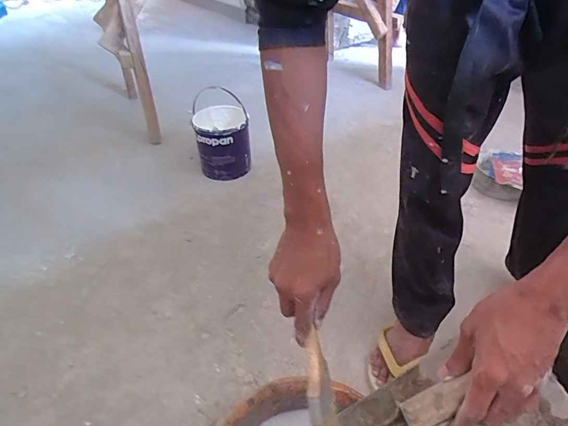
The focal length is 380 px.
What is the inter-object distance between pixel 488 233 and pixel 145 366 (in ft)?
3.22

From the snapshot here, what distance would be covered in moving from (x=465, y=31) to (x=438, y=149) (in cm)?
14.0

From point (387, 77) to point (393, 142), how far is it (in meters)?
0.41

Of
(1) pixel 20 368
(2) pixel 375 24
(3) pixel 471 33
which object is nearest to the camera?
(3) pixel 471 33

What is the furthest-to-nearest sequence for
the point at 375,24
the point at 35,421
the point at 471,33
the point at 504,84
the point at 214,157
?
the point at 375,24 → the point at 214,157 → the point at 35,421 → the point at 504,84 → the point at 471,33

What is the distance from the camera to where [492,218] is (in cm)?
111.9

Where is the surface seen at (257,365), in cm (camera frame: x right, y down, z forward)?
(-5.5, 31.4, 77.8)

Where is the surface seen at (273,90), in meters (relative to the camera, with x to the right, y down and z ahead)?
(-0.011, -0.131, 0.404)

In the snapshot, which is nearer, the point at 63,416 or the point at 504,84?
the point at 504,84

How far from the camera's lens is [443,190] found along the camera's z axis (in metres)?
0.51

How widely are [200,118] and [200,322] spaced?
692 millimetres

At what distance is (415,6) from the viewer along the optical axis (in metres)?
0.46

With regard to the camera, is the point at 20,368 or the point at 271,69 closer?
the point at 271,69

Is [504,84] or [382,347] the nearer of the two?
[504,84]

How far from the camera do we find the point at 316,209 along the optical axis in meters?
0.40

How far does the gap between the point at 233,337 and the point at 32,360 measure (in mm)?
414

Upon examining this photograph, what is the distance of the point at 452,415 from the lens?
1.095 feet

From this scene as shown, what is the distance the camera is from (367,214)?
1150 millimetres

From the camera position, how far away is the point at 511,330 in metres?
0.30

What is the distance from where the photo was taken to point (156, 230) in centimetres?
110.7

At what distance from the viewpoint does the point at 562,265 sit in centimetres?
29.1

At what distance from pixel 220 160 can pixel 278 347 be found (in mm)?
684

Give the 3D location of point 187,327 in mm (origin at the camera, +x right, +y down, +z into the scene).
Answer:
(-215, 256, 844)
